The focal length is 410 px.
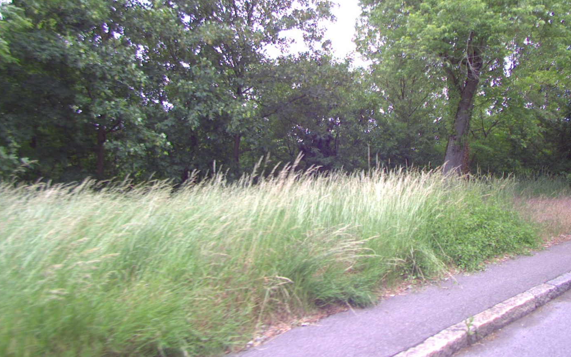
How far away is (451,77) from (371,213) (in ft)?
31.6

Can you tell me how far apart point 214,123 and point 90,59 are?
423 cm

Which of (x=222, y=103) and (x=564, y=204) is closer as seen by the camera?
(x=564, y=204)

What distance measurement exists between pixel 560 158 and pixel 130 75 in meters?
21.9

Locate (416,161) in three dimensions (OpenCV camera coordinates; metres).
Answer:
(8.45, -1.06, 25.52)

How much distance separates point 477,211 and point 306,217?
2.97 metres

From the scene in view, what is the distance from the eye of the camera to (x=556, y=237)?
24.7 ft

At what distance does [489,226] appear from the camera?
6422 mm

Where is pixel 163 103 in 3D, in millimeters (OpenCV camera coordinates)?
(-4337, -2588, 14908)

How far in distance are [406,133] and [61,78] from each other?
1663 cm

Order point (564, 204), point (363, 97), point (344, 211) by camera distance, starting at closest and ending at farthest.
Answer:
point (344, 211)
point (564, 204)
point (363, 97)

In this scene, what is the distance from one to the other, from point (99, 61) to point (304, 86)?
8343mm

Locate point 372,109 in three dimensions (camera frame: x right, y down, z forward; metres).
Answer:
(5.37, -4.05, 24.39)

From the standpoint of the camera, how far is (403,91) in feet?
92.5

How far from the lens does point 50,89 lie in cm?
1156

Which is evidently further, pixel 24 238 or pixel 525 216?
pixel 525 216

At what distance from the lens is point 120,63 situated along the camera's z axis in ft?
39.3

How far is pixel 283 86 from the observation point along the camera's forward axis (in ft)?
66.8

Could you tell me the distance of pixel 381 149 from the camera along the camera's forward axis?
1040 inches

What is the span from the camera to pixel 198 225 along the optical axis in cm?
574

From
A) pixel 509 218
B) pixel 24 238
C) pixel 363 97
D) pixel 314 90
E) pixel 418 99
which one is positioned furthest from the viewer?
pixel 418 99

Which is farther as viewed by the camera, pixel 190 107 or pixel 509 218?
pixel 190 107

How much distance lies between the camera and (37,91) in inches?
464
